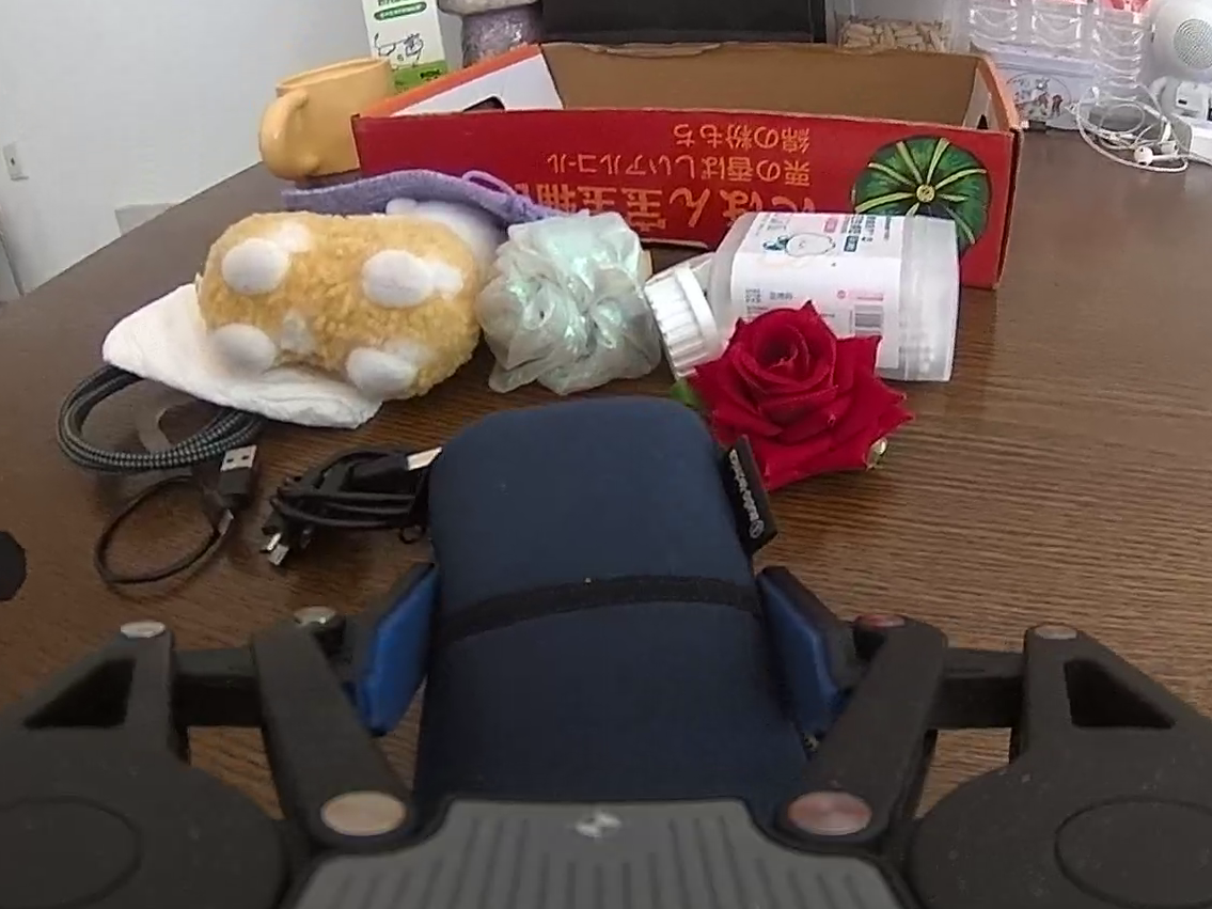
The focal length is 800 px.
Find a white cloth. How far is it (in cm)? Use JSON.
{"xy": [162, 342], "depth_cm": 26.5}
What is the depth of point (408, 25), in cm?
69.4
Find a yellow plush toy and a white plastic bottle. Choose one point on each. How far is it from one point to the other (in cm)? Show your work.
Yellow plush toy: at (371, 299), depth ≈ 24.7 cm
White plastic bottle: at (880, 275), depth ≈ 23.5 cm
Difference across the image ≈ 16.1 cm
Depth difference = 24.7 - 23.5 = 1.2 cm
Total distance = √(difference across the image² + depth difference²) = √(16.1² + 1.2²) = 16.1 cm
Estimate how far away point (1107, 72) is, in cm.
57.0
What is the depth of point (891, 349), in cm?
24.1
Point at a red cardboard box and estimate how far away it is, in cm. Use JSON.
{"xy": [685, 140], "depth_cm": 32.5}
